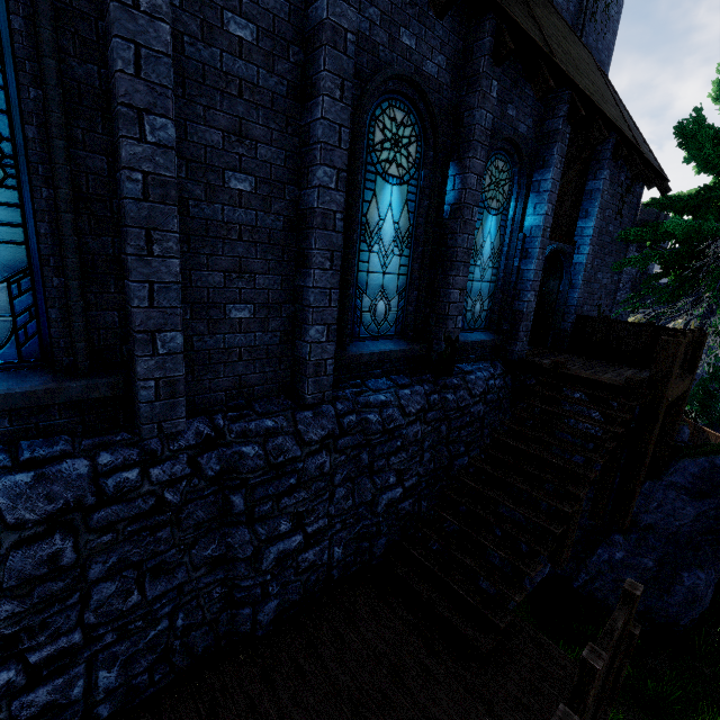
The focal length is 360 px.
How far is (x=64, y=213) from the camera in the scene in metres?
3.19

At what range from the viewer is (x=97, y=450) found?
3.66 metres

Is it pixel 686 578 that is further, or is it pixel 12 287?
pixel 686 578

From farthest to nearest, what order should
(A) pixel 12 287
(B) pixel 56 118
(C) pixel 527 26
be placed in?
(C) pixel 527 26 > (A) pixel 12 287 > (B) pixel 56 118

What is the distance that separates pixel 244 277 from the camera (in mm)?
4477

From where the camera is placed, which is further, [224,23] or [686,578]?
[686,578]

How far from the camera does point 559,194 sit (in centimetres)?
898

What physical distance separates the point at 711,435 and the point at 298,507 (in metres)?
24.1

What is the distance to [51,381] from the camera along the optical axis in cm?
341

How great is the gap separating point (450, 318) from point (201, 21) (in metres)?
5.21

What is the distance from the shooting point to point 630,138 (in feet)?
31.8

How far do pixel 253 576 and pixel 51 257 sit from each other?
4287mm

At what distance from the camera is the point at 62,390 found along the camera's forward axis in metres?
3.44

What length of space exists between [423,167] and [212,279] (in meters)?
4.04

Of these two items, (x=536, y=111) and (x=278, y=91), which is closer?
(x=278, y=91)

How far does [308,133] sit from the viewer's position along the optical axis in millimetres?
4379

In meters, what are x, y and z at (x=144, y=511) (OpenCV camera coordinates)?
(-2.26, 1.59, 3.77)

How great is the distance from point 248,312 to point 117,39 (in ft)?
8.72

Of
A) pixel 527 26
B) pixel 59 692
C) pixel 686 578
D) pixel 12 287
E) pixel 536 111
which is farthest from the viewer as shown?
pixel 686 578

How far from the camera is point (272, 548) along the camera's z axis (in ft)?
15.6

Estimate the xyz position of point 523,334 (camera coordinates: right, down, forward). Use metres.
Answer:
(3.99, -0.62, 8.77)

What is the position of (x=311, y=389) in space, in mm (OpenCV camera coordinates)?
(-681, 415, 5012)

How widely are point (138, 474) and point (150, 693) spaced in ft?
8.37
